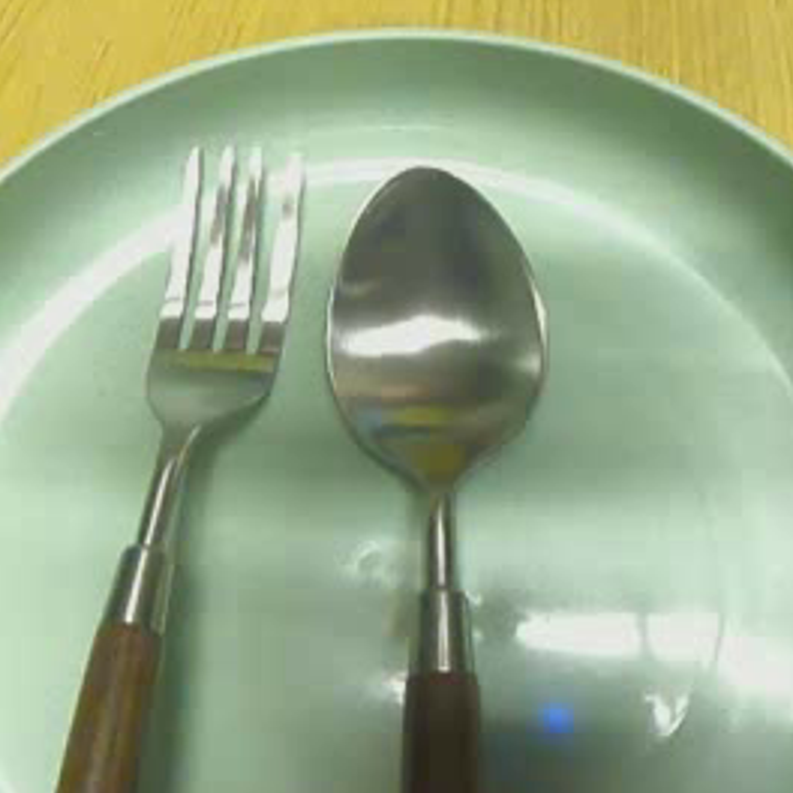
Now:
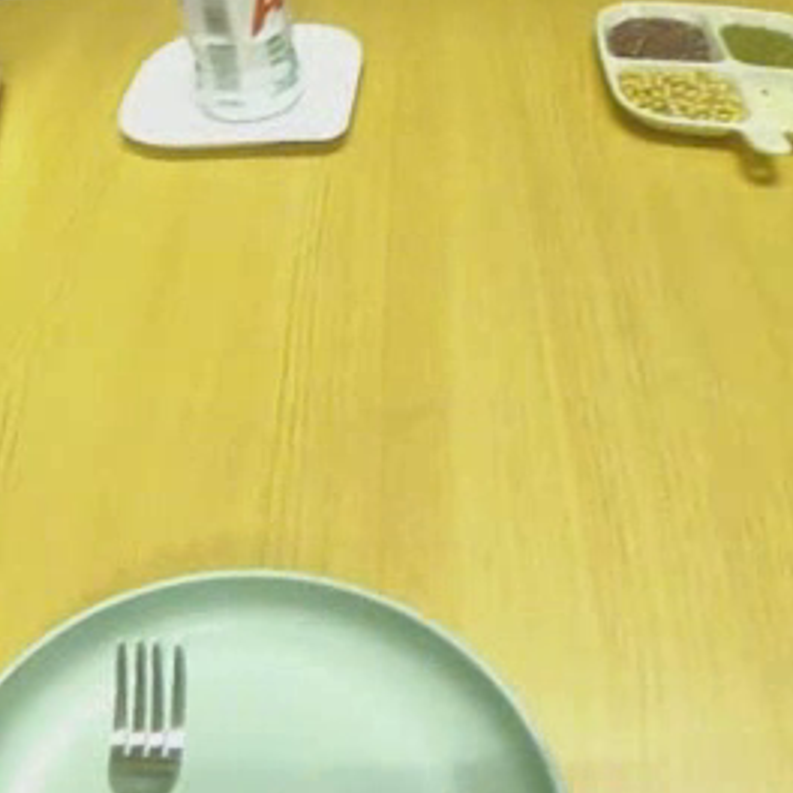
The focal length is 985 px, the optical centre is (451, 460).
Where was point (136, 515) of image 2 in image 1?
[241, 5]
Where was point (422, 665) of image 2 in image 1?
[724, 206]
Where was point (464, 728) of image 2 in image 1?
out of view
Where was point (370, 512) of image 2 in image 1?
[615, 20]
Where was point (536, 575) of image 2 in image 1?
out of view
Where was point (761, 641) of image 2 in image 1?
out of view
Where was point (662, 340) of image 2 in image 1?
out of view
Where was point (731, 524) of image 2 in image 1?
out of view
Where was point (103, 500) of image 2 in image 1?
out of view
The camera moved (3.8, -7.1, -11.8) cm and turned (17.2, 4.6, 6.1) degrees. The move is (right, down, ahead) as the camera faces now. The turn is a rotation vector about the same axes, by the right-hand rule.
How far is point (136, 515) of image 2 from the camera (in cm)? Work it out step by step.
Same point in image 1: (241, 5)
Lens distortion: too large to triangulate
Depth by eye ≈ 33.7 cm
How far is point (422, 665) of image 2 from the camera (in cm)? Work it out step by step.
Same point in image 1: (724, 206)
Lens distortion: too large to triangulate
Depth by eye ≈ 28.2 cm
